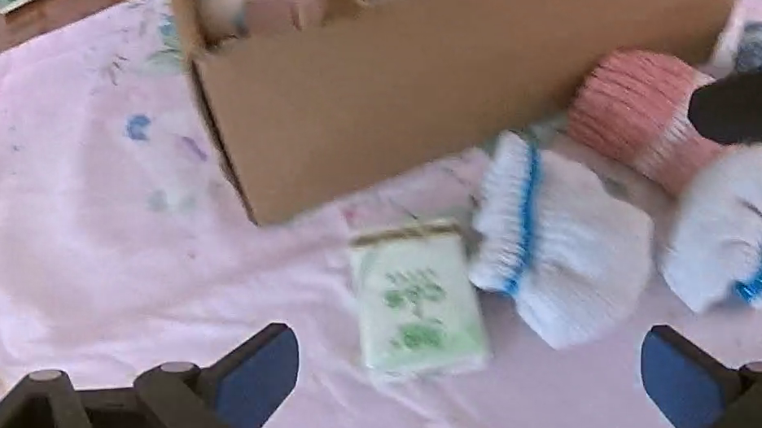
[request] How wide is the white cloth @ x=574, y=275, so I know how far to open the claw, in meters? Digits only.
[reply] 0.075
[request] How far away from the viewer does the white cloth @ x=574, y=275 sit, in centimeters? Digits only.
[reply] 21.6
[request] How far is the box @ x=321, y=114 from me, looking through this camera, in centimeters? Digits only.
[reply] 22.9
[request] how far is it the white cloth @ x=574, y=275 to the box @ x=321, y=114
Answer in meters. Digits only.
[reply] 0.114
